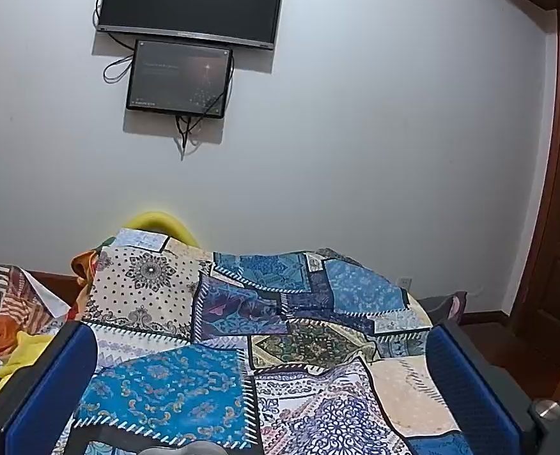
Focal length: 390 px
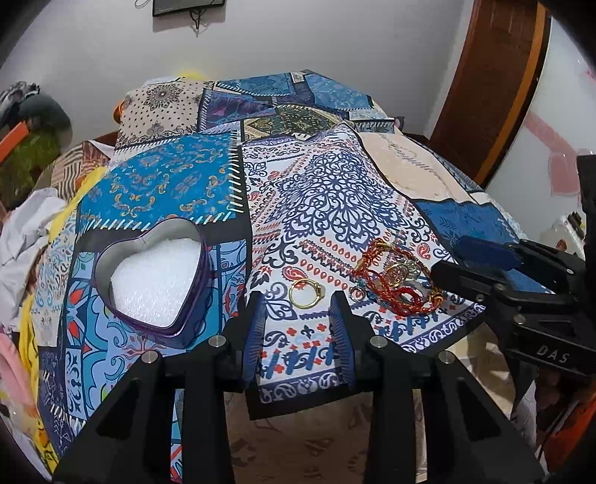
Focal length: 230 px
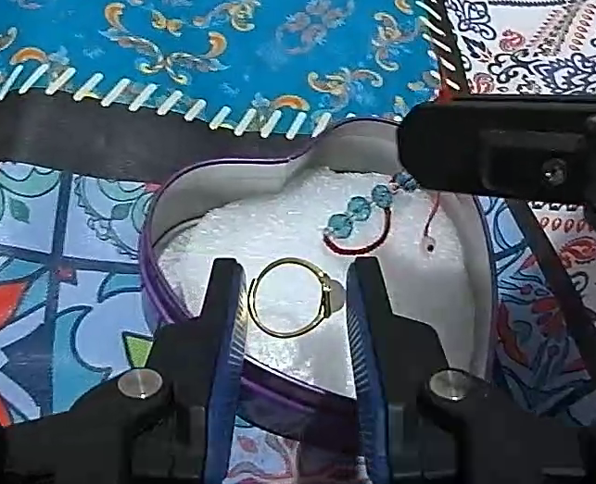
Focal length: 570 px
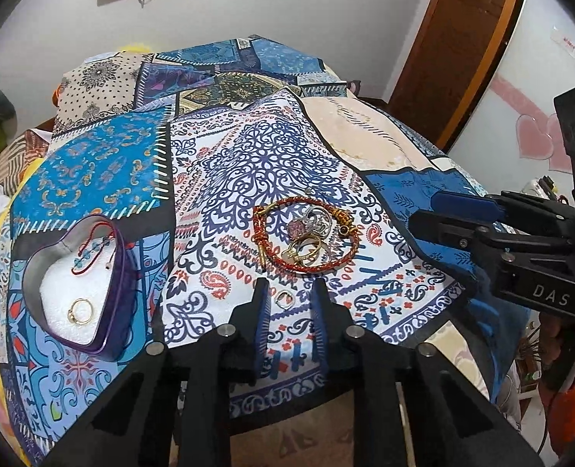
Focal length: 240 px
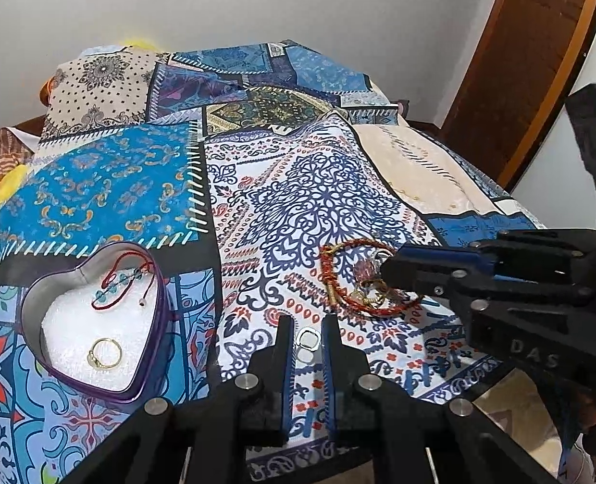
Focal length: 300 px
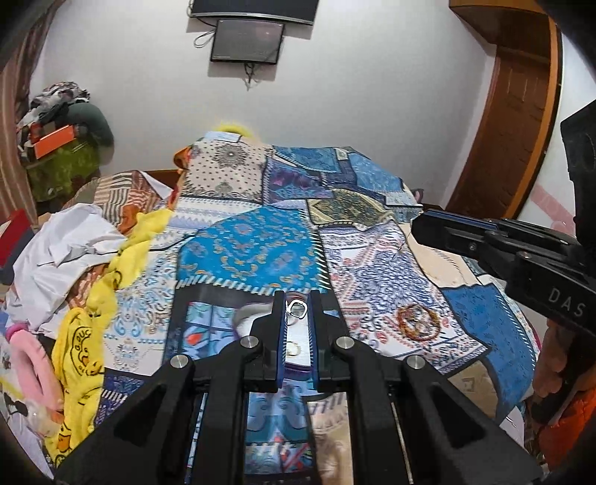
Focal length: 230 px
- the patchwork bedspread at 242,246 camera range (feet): 1
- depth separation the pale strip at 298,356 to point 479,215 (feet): 4
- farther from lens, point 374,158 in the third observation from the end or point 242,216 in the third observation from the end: point 374,158 in the third observation from the end
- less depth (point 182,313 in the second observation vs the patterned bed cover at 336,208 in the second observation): point 182,313 in the second observation
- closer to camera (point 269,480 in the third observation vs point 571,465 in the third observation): point 571,465 in the third observation
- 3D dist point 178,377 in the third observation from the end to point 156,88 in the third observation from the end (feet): 2
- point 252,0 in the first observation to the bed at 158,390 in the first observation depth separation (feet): 3
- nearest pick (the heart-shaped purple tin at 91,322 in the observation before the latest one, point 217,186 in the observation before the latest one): heart-shaped purple tin at 91,322 in the observation before the latest one
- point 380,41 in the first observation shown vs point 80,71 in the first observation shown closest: point 80,71 in the first observation shown
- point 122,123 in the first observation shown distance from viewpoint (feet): 5
